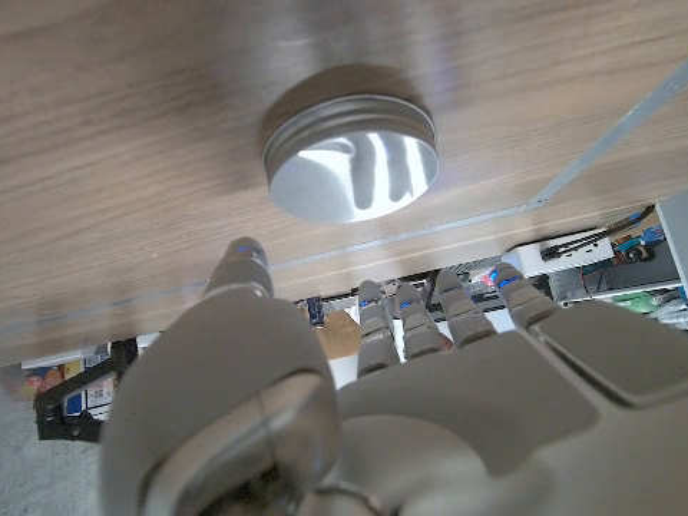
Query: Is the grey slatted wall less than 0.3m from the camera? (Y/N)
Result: I don't see any grey slatted wall in this image.
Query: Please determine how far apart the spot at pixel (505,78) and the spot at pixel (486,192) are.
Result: About 0.128m.
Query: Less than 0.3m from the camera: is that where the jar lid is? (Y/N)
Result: Y
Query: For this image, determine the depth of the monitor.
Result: I'd need a view that shows the monitor, and this one doesn't.
